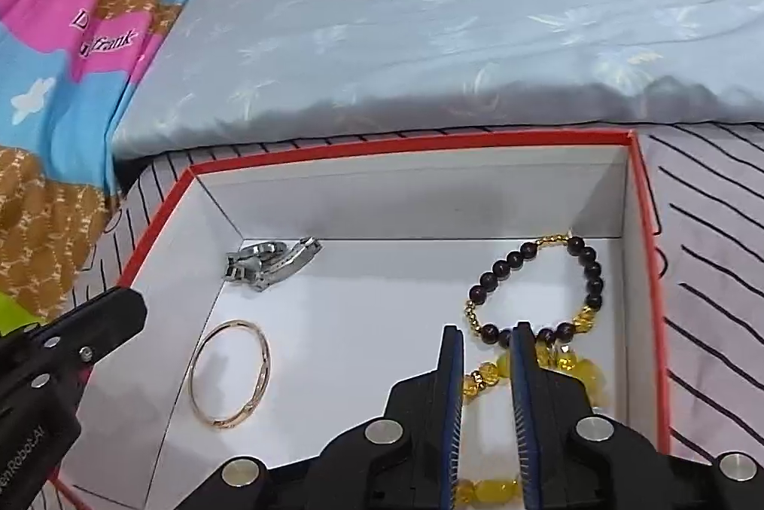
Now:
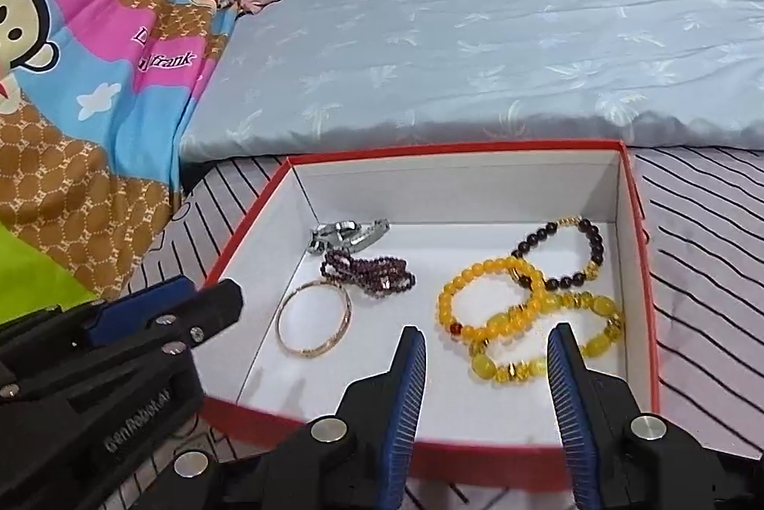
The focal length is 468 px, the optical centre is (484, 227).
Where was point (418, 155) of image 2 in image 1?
[338, 157]
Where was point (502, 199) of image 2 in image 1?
[461, 211]
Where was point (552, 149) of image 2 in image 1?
[525, 144]
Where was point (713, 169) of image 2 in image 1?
[752, 156]
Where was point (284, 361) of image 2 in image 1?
[198, 432]
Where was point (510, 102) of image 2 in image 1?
[480, 66]
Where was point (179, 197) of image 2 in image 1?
[116, 201]
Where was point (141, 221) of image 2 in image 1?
[79, 231]
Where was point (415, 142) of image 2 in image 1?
[358, 125]
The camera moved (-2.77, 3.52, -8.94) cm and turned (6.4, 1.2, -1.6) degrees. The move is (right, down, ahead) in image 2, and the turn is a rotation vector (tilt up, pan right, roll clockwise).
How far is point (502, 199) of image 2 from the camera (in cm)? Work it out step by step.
Match in image 1: (461, 211)
Lens distortion: small
Without the rotation = (461, 211) rotated by (-6.4, -1.2, 1.6) degrees = (451, 263)
Disparity in y = 263 - 199 = 64 px
Pixels from centre = 263 - 227 = 36 px
Depth = (focal length × move down - pixels from centre × move ahead) / disparity = (468 × 3.52 - 36 × (-8.94)) / 64 = (1647.36 - (-321.84)) / 64 = 1969.2 / 64 = 30.8 cm
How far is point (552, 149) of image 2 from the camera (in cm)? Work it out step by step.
Match in image 1: (525, 144)
Lens distortion: small
Without the rotation = (525, 144) rotated by (-6.4, -1.2, 1.6) degrees = (516, 198)
Disparity in y = 198 - 149 = 49 px
Pixels from centre = 198 - 227 = -29 px
Depth = (focal length × move down - pixels from centre × move ahead) / disparity = (468 × 3.52 - (-29) × (-8.94)) / 49 = (1647.36 - 259.26) / 49 = 1388.1 / 49 = 28.3 cm
